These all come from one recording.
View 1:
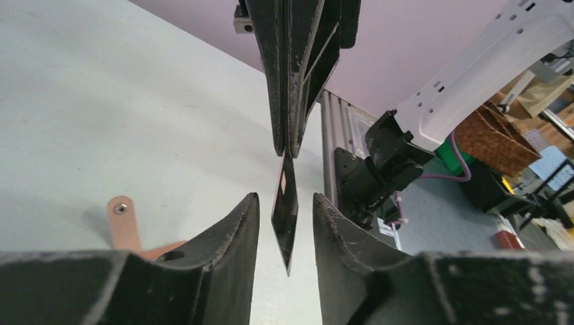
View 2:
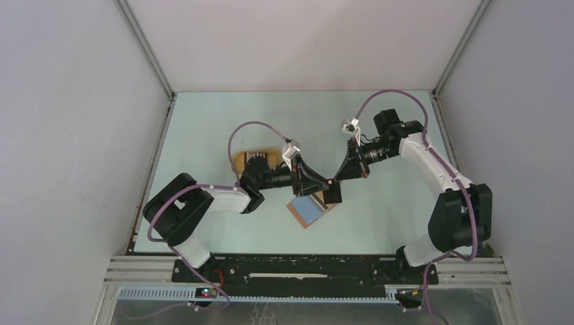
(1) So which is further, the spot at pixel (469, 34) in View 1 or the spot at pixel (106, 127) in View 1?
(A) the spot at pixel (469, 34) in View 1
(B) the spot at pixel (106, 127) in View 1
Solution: (A)
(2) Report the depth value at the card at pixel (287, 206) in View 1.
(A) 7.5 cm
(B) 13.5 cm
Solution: (B)
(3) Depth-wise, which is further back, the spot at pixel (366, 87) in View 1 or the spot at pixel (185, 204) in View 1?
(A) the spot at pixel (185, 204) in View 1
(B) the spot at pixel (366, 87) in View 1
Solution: (B)
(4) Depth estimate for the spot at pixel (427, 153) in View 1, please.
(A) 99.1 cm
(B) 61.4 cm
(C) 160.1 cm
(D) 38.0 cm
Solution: (D)
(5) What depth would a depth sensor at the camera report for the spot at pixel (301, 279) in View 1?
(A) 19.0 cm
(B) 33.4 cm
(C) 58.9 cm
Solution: (B)
